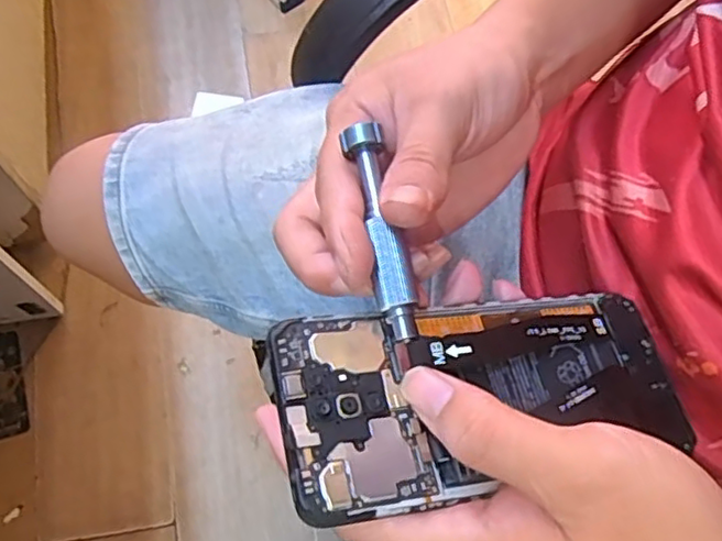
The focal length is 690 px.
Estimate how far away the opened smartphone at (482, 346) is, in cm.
25.5
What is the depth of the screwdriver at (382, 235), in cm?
25.9
